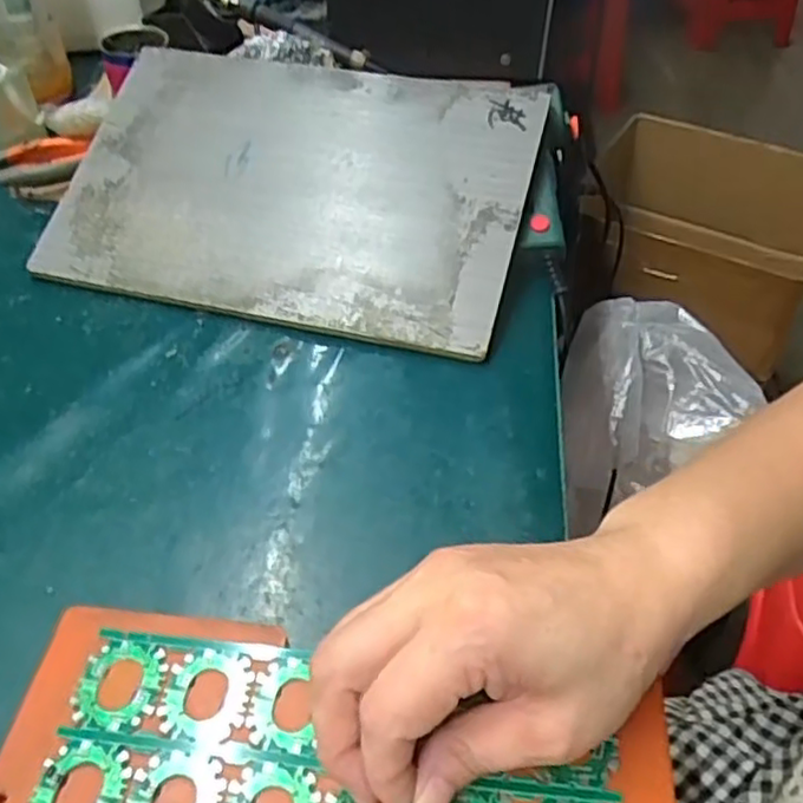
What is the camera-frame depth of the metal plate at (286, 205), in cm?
49.9
